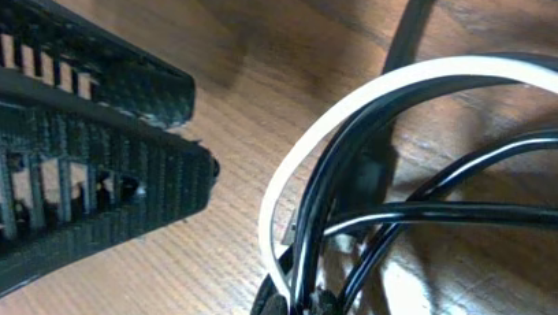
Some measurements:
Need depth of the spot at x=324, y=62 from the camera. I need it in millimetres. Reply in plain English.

It's roughly 126 millimetres from the lens.

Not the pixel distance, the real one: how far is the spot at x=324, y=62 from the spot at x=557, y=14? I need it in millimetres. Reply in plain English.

Roughly 56 millimetres in a straight line.

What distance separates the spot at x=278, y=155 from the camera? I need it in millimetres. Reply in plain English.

The camera is 136 millimetres from the spot at x=278, y=155.

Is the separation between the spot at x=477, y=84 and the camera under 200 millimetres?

Yep.

